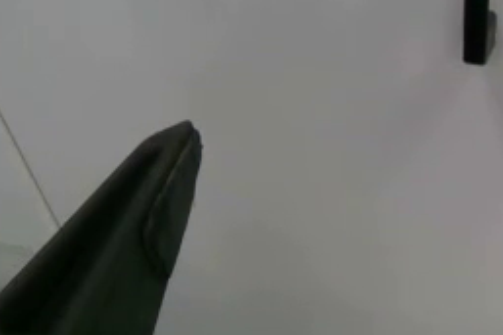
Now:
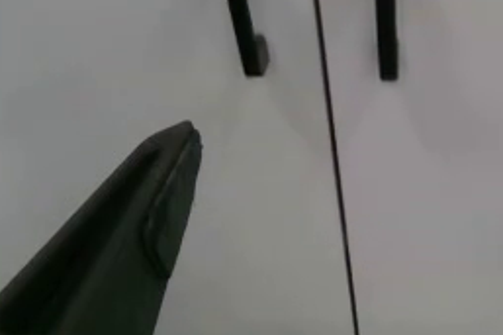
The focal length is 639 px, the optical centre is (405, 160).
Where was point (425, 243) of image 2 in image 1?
out of view
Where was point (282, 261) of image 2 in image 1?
[448, 284]
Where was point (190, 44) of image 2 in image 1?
[404, 12]
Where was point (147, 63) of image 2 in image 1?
[349, 29]
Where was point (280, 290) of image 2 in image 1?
[437, 315]
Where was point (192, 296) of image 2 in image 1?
[339, 299]
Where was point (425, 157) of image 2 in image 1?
out of view
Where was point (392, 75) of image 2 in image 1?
out of view
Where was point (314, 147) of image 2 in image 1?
out of view
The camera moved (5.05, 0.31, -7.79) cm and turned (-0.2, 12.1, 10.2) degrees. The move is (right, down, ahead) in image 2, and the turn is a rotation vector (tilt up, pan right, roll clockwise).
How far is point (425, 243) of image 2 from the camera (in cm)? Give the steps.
In image 1: out of view, so can't triangulate
Estimated depth ≈ 49.4 cm
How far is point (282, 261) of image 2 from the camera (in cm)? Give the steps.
In image 1: (448, 284)
Lens distortion: small
Corrected for the turn = (448, 284) rotated by (0.2, -12.1, -10.2) degrees = (334, 285)
Parallax in x = 334 - 282 = 52 px
Pixels from centre = 334 - 405 = -71 px
Depth = (focal length × move right - pixels from centre × move ahead) / parallax = (639 × 5.05 - (-71) × (-7.79)) / 52 = (3226.95 - 553.09) / 52 = 2673.86 / 52 = 51.4 cm
